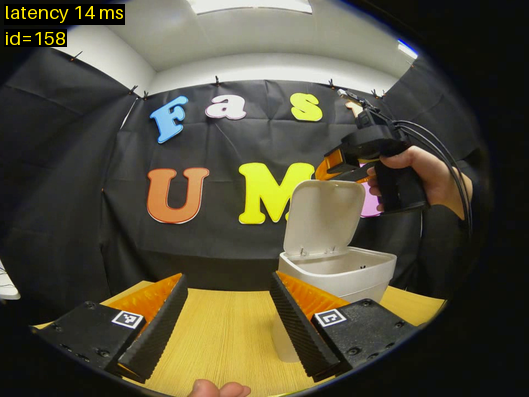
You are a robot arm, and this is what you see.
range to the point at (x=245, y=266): 669 millimetres
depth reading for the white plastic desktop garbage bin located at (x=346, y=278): 208 millimetres
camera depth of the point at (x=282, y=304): 109 millimetres
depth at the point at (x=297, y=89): 864 millimetres
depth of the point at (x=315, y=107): 867 millimetres
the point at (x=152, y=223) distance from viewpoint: 648 millimetres
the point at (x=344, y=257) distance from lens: 381 millimetres
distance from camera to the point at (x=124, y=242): 599 millimetres
